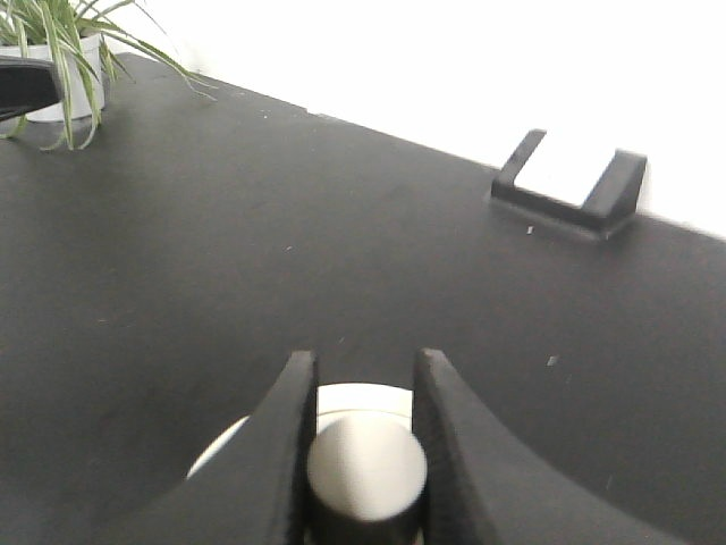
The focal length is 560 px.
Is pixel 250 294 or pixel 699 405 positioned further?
pixel 250 294

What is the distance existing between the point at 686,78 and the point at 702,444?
0.383m

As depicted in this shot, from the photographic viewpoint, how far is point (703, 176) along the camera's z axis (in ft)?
1.980

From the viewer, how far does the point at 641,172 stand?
63.9 centimetres

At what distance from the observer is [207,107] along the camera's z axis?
1.041 meters

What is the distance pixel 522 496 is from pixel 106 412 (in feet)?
1.346

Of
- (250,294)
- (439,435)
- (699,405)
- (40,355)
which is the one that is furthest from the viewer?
(250,294)

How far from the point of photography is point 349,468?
3.62 inches

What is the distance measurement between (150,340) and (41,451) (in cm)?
12.2

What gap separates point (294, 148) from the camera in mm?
863

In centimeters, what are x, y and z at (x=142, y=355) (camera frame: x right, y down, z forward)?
(-18.3, 8.3, 46.3)

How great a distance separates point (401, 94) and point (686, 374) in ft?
1.922

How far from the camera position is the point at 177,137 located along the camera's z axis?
90.6cm

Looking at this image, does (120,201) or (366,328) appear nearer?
(366,328)

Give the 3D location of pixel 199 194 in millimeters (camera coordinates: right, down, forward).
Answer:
(-214, -80, 727)

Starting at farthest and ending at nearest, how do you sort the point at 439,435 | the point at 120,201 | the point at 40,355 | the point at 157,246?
the point at 120,201 > the point at 157,246 > the point at 40,355 > the point at 439,435

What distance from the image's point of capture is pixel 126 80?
120.1 cm

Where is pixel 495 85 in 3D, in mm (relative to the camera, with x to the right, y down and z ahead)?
(176, -227, 742)

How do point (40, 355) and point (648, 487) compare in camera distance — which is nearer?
point (648, 487)

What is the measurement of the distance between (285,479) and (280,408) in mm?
20

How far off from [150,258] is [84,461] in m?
0.263

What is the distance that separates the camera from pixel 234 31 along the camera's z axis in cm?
111.8

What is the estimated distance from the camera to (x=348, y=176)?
0.771m
